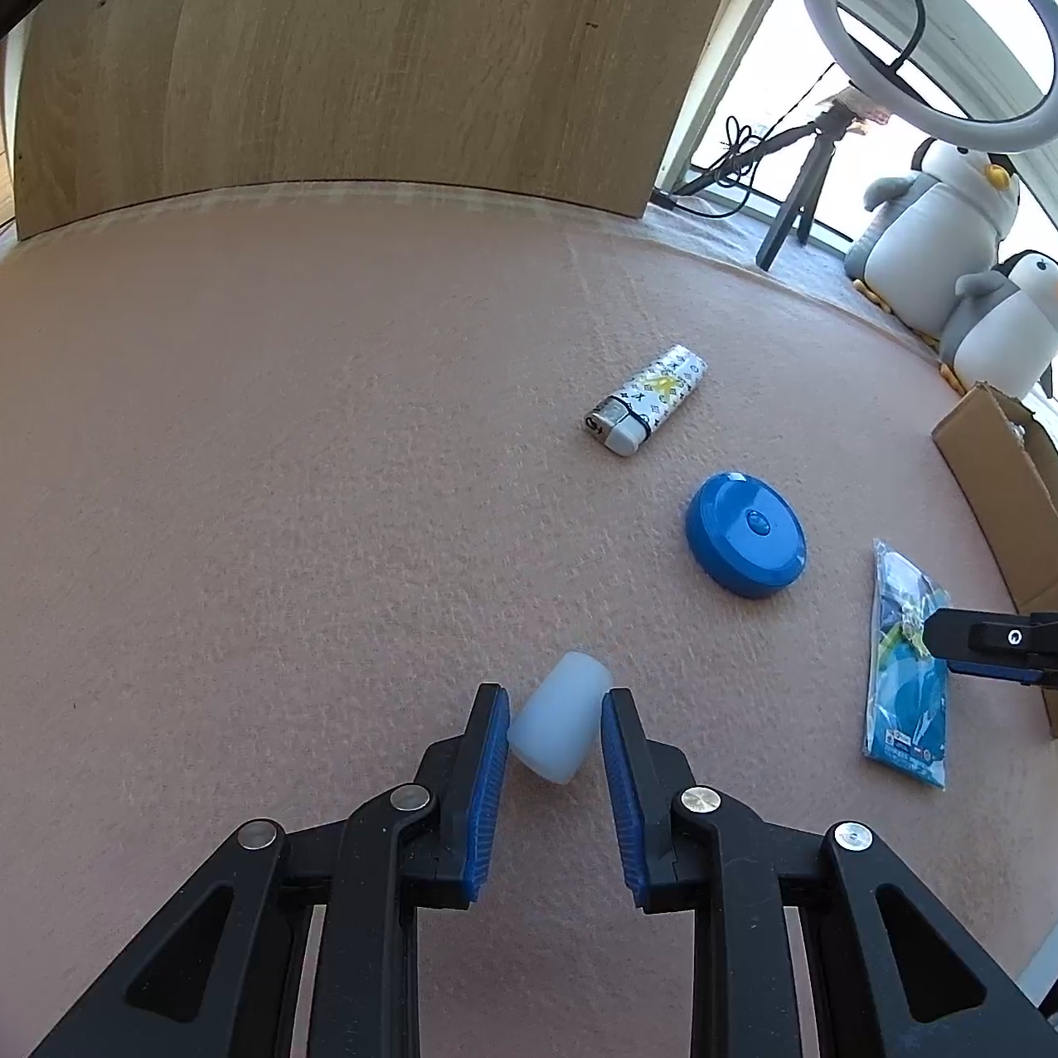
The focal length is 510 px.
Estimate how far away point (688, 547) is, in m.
0.181
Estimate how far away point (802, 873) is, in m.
0.064
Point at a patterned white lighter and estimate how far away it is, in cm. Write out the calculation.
Location: (647, 398)
Edge pixels: (629, 379), (668, 418)
Apparent span = sqrt((668 - 629)^2 + (418 - 379)^2) = 55 px
Actual span ≈ 2.3 cm
Depth = focal length * actual span / apparent span = 510 * 2.3 / 55 = 21.3 cm
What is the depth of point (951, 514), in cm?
26.3
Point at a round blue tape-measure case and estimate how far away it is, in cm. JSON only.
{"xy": [746, 546], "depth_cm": 17.1}
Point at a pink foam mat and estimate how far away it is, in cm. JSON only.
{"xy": [261, 497], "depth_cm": 14.4}
